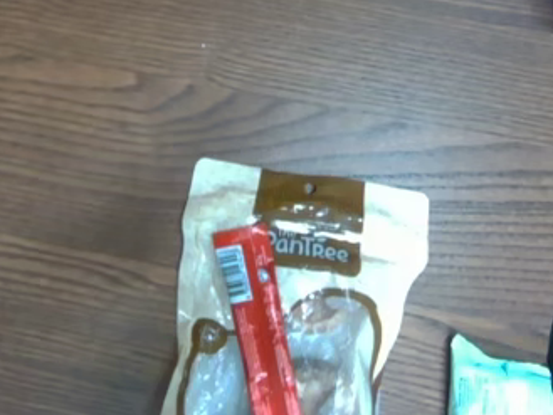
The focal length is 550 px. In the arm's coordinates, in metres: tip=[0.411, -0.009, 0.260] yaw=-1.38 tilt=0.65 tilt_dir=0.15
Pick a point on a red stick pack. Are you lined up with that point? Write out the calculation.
Red stick pack: pixel (244, 246)
Where the gripper would land if it went straight down: (241, 263)
Offset right in the picture ≈ 0.001 m
Offset up in the picture ≈ 0.010 m
Picture right, in the arm's axes = (cos(yaw), sin(yaw)) = (cos(-1.38), sin(-1.38)) = (0.190, -0.982)
Picture up, in the arm's axes = (-sin(yaw), cos(yaw)) = (0.982, 0.190)
Move = offset right × picture right + offset up × picture up = 0.001 × (0.190, -0.982) + 0.010 × (0.982, 0.190) = (0.010, 0.001) m
Target = tip + move = (0.411, -0.009) + (0.010, 0.001) = (0.421, -0.008) m
Length of the move = √(0.010² + 0.001²) = 0.010 m
Lined up (within 0.02 m)? 0.010 < 0.02, so yes
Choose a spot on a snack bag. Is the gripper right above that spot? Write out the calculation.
Snack bag: pixel (348, 225)
Where the gripper would land if it went straight down: (241, 263)
Offset right in the picture ≈ 0.067 m
Offset up in the picture ≈ 0.023 m
Picture right, in the arm's axes = (cos(yaw), sin(yaw)) = (cos(-1.38), sin(-1.38)) = (0.190, -0.982)
Picture up, in the arm's axes = (-sin(yaw), cos(yaw)) = (0.982, 0.190)
Move = offset right × picture right + offset up × picture up = 0.067 × (0.190, -0.982) + 0.023 × (0.982, 0.190) = (0.035, -0.061) m
Target = tip + move = (0.411, -0.009) + (0.035, -0.061) = (0.446, -0.070) m
Length of the move = √(0.035² + (-0.061)²) = 0.070 m
Lined up (within 0.02 m)? 0.070 ≥ 0.02, so no
